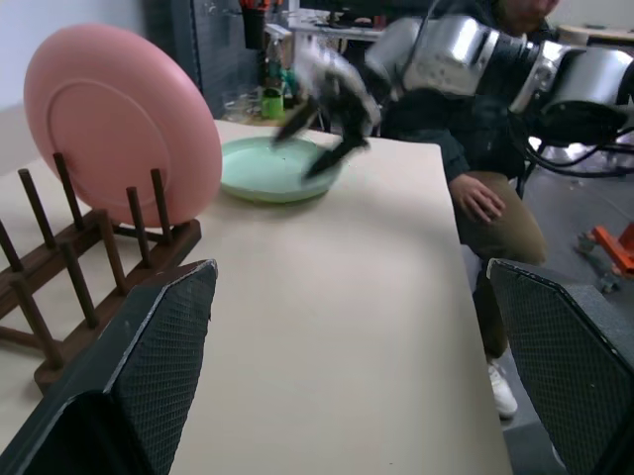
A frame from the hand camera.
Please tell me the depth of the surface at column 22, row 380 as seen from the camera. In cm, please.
That's 26.6 cm.
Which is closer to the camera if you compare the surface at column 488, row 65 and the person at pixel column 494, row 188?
The surface at column 488, row 65 is in front.
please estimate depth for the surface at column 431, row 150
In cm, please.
69.1 cm, roughly.
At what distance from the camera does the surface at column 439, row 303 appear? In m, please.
Somewhere near 0.365 m.
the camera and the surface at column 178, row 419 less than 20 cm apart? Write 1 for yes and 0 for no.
1
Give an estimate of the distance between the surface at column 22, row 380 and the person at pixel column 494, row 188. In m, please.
Close to 0.985 m.
